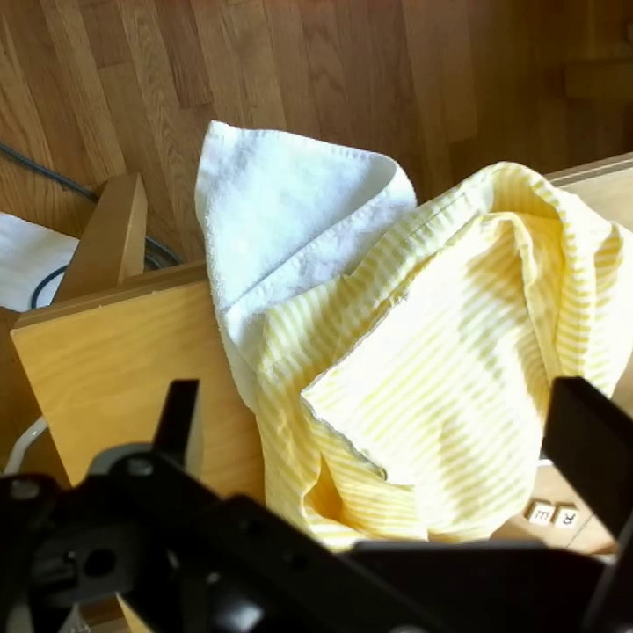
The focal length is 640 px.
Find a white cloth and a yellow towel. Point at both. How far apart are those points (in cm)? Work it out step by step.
White cloth: at (31, 249), depth ≈ 111.3 cm
Yellow towel: at (484, 304), depth ≈ 42.6 cm
Difference in the image plane ≈ 55.0 cm
Depth difference = 111.3 - 42.6 = 68.7 cm
Straight-line distance = √(difference in the image plane² + depth difference²) = √(55.0² + 68.7²) = 88.0 cm
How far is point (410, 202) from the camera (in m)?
0.408
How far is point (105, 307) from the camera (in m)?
0.412
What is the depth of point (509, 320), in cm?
42.7
